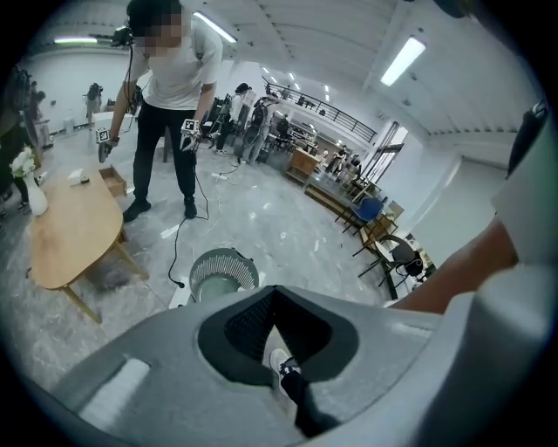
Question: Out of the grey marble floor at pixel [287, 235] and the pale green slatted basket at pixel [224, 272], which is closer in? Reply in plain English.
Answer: The pale green slatted basket is nearer.

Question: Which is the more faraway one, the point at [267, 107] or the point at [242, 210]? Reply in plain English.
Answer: That's the point at [267, 107].

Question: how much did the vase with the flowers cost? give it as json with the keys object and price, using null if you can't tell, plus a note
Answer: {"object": "vase with flowers", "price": null, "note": "can't tell the price from a photo"}

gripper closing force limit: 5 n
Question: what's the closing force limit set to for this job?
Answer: 5 n

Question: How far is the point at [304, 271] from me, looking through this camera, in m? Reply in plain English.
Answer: Estimated at 1.22m.

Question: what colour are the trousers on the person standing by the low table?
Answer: they're black.

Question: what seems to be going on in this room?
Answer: people seem to be recording handling demos with hand-held grippers in a big workshop.

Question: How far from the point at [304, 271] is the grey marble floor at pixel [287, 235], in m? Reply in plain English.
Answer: It comes to 0.47m.

